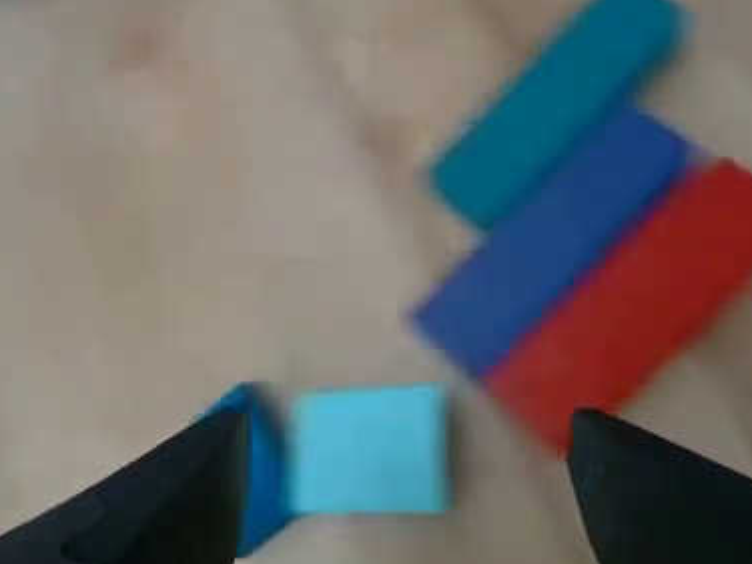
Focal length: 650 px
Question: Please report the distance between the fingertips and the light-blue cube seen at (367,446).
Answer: around 40 mm

